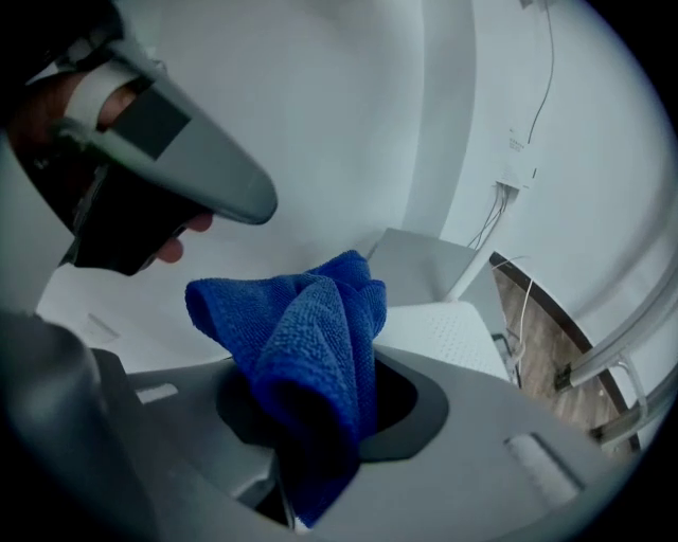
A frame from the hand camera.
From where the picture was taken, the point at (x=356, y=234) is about 37 cm away.
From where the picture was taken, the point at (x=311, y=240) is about 32 cm away.
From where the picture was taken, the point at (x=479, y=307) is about 17 cm away.
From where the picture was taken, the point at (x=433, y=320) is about 13 cm away.
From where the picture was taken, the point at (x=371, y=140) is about 24 cm away.
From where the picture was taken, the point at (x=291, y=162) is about 21 cm away.
